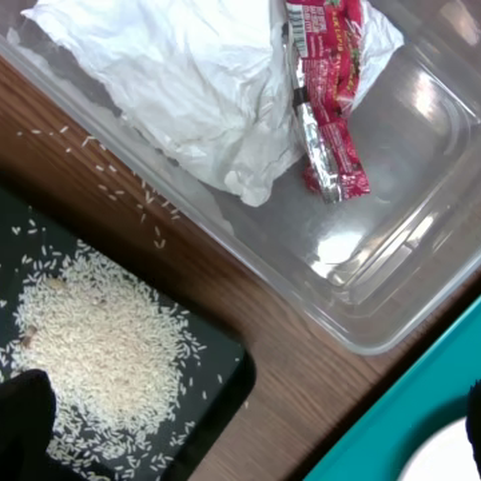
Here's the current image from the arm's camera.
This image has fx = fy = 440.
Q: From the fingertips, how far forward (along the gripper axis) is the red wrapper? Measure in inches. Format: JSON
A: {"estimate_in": 8.1}
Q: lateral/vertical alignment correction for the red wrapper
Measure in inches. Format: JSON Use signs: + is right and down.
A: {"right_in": 1.4, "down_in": -3.0}
